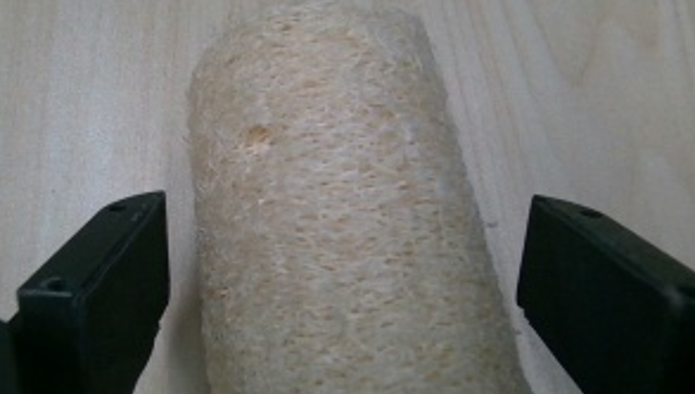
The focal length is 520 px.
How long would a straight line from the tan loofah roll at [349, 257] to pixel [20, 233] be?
8 centimeters.

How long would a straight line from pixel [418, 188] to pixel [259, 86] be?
3 centimeters.

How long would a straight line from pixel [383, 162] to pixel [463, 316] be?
2 centimeters.

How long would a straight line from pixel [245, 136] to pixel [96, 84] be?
7 centimeters.

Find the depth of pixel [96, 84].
12 centimeters.

